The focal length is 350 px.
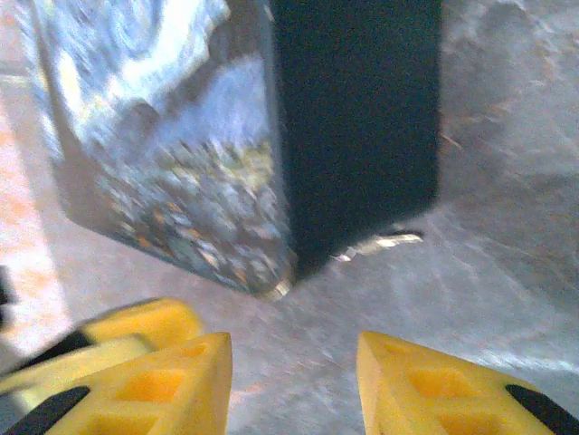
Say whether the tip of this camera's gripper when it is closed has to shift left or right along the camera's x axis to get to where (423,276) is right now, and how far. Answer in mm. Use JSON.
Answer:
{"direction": "right", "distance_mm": 48}

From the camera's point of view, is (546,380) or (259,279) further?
(546,380)

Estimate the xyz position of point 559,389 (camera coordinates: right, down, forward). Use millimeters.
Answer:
(81, 53, 107)

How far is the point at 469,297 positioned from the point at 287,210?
0.286 ft

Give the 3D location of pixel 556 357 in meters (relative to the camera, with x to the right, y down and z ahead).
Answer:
(0.079, 0.043, 0.105)

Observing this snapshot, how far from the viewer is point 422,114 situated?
10.3 cm

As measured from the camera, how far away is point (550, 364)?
0.107m

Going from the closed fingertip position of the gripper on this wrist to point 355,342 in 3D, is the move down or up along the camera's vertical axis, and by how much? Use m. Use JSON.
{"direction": "down", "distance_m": 0.023}

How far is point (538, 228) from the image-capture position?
102 millimetres

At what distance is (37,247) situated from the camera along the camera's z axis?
667 mm

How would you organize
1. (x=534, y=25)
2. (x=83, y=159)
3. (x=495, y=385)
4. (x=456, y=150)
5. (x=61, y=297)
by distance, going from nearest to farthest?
1. (x=495, y=385)
2. (x=534, y=25)
3. (x=456, y=150)
4. (x=83, y=159)
5. (x=61, y=297)

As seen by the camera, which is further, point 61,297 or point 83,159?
point 61,297

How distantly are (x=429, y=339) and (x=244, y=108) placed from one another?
0.372ft

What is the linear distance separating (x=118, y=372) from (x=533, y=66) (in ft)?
0.411

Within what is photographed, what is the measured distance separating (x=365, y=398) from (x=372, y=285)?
0.216ft

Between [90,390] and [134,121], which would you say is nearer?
[90,390]

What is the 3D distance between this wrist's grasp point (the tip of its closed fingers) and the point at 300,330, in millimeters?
96

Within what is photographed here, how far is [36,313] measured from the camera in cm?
64.8

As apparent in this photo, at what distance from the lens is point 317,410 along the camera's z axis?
191 mm

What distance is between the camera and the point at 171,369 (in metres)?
0.072

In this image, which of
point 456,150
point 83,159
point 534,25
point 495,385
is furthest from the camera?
point 83,159

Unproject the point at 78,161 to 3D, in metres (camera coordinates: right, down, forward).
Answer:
(-0.090, -0.022, 0.147)

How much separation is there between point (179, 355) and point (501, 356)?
0.340ft

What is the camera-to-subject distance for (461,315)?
123 millimetres

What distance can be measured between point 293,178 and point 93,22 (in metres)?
0.088

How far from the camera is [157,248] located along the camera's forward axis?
4.28 inches

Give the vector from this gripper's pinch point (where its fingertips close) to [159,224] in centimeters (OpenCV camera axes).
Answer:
(-4.0, -3.2, 1.0)
